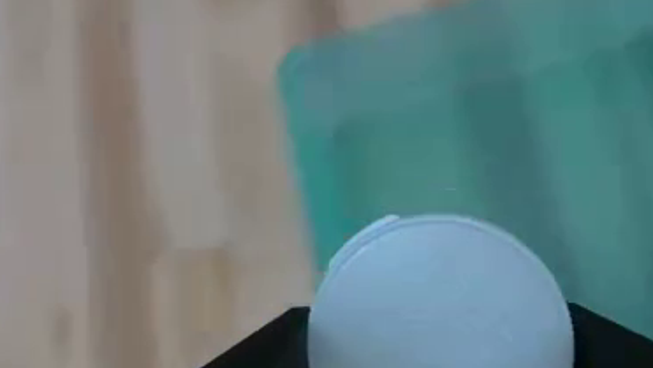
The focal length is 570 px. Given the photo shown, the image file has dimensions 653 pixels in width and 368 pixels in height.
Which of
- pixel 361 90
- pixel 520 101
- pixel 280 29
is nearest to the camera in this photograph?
pixel 520 101

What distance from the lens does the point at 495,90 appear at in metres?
0.307

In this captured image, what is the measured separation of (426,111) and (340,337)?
0.235 metres

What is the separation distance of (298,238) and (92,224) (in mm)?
124

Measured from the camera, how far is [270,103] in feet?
1.114

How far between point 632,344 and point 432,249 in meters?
0.033

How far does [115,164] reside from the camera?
0.351 m

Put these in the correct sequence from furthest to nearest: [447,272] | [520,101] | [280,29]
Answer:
[280,29] → [520,101] → [447,272]

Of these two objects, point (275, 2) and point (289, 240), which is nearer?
point (289, 240)

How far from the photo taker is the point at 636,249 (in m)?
0.265

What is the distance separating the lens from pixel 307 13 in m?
0.354

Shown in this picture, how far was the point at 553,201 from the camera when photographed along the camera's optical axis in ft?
0.924

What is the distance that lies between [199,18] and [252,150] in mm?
100

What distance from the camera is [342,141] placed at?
1.048 ft

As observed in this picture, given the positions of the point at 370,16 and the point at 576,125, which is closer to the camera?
the point at 576,125

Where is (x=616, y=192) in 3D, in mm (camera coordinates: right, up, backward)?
(147, -4, -275)

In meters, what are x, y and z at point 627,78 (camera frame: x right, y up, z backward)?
(0.159, 0.056, -0.292)

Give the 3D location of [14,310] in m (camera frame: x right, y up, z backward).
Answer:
(-0.176, -0.073, -0.335)

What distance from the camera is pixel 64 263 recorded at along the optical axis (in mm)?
337

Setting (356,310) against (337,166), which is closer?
(356,310)

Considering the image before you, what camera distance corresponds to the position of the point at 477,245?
0.091 meters
